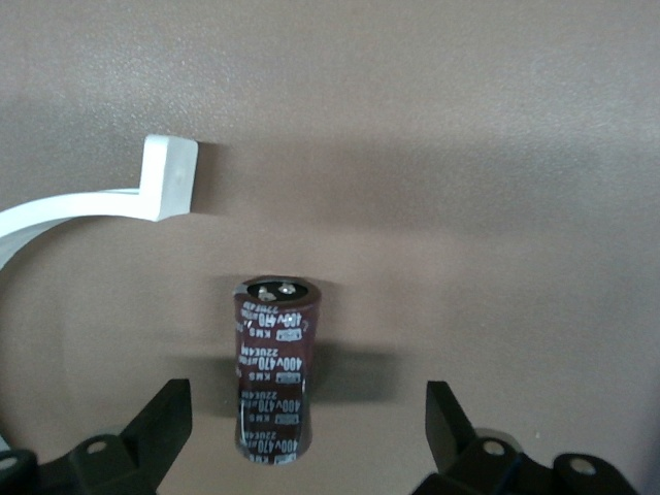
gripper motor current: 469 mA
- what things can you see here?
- there's a brown capacitor, a curved white plastic piece and two black gripper fingers over a greyish-beige surface.
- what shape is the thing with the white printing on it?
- a cylinder
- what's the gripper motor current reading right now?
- the gripper motor current is 469 mA.
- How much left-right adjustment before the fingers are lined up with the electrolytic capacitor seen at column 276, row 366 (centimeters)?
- I'd say 0.8 centimeters left.
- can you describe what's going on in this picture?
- a dark brown capacitor with white printing sits on a plain greyish-beige surface, with its two terminals facing the top of the photo. two black gripper fingers come in from the bottom corners, and a curved white plastic piece reaches in from the left. soft shadows fall across the surface.
